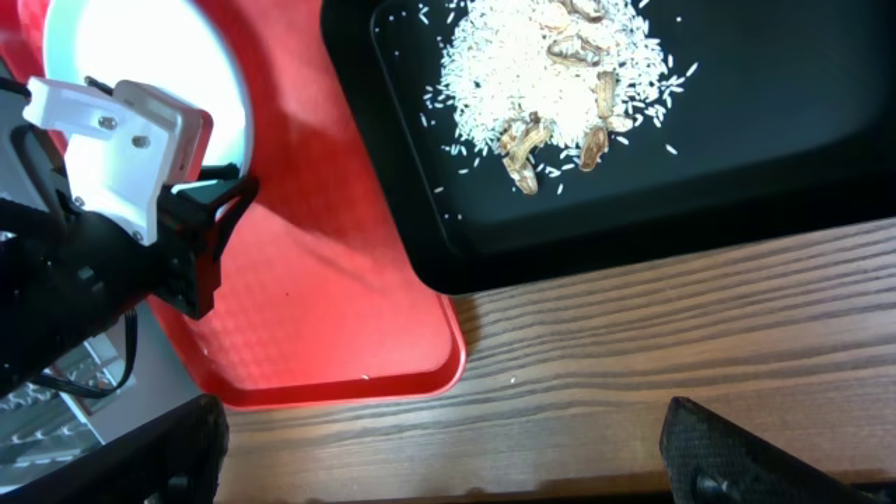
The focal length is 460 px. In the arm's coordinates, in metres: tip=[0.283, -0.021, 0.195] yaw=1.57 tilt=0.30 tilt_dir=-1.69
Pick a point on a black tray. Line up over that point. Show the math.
Black tray: pixel (779, 123)
Going straight down, the gripper lands at: (545, 186)
Gap right in the picture ~ 0.112 m
Gap up in the picture ~ 0.042 m
Picture right, in the arm's axes = (cos(yaw), sin(yaw)) = (cos(1.57), sin(1.57)) = (0.001, 1.000)
Picture up, in the arm's axes = (-sin(yaw), cos(yaw)) = (-1.000, 0.001)
Move = gap right * picture right + gap up * picture up = 0.112 * (0.001, 1.000) + 0.042 * (-1.000, 0.001) = (-0.042, 0.112) m
Target = tip + move = (0.283, -0.021) + (-0.042, 0.112) = (0.241, 0.091) m
Distance to move = sqrt((-0.042)**2 + 0.112**2) = 0.120 m
Lined up before the move (within 0.02 m)? 0.120 >= 0.02, so no
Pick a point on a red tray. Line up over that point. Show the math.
Red tray: pixel (328, 329)
Going straight down, the gripper lands at: (545, 186)
Gap right in the picture ~ -0.167 m
Gap up in the picture ~ -0.138 m
Picture right, in the arm's axes = (cos(yaw), sin(yaw)) = (cos(1.57), sin(1.57)) = (0.001, 1.000)
Picture up, in the arm's axes = (-sin(yaw), cos(yaw)) = (-1.000, 0.001)
Move = gap right * picture right + gap up * picture up = -0.167 * (0.001, 1.000) + (-0.138) * (-1.000, 0.001) = (0.138, -0.167) m
Target = tip + move = (0.283, -0.021) + (0.138, -0.167) = (0.421, -0.188) m
Distance to move = sqrt(0.138**2 + (-0.167)**2) = 0.217 m
Lined up before the move (within 0.02 m)? 0.217 >= 0.02, so no
